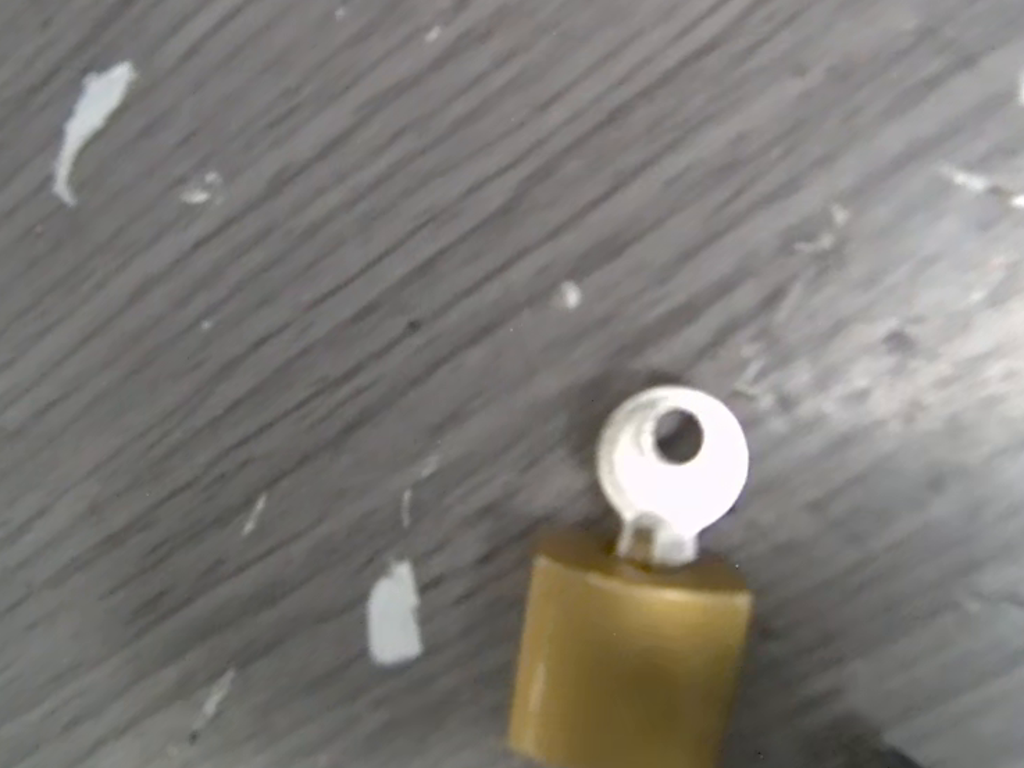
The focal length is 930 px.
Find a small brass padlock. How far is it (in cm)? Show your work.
Position in the image: (638, 620)
Edge pixels: (513, 703), (742, 657)
Size in the image = √((742 − 513)² + (703 − 657)²) = 234 px
Physical size ≈ 2.2 cm
Distance = focal length × physical size ÷ size in the image = 930 × 2.2 ÷ 234 = 8.7 cm
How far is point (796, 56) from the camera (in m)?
0.086
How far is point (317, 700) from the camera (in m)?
0.107
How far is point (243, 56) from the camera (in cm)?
9.7
